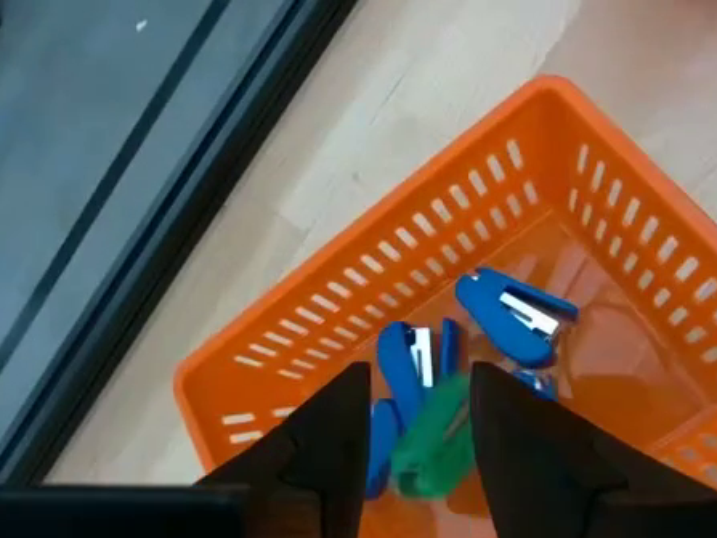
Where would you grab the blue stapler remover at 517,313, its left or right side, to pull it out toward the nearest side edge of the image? right
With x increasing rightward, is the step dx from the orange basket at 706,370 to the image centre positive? no
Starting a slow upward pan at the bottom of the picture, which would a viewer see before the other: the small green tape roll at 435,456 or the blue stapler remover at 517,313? the small green tape roll
